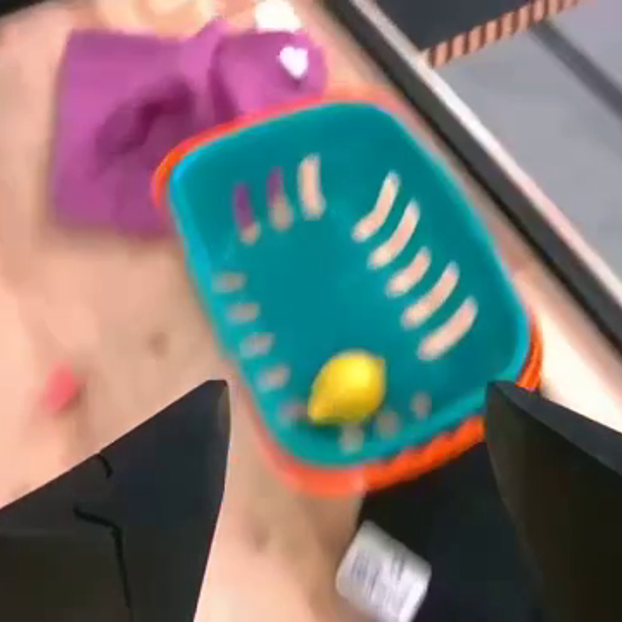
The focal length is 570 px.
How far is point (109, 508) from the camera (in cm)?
6.2
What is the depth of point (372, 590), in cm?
32.6
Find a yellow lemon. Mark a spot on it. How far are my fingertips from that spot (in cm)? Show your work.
Where the fingertips would meet: pixel (373, 405), depth: about 10.9 cm
Yellow lemon: pixel (349, 382), depth: about 36.8 cm
Ahead = object depth - fingertip depth = 36.8 - 10.9 = 25.9 cm
Right of the fingertips: about 1.0 cm
Down from the fingertips: about 2.9 cm
Distance = sqrt(ahead^2 + right^2 + down^2) = sqrt(25.9^2 + 1.0^2 + 2.9^2) = 26.1 cm
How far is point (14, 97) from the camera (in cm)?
48.6
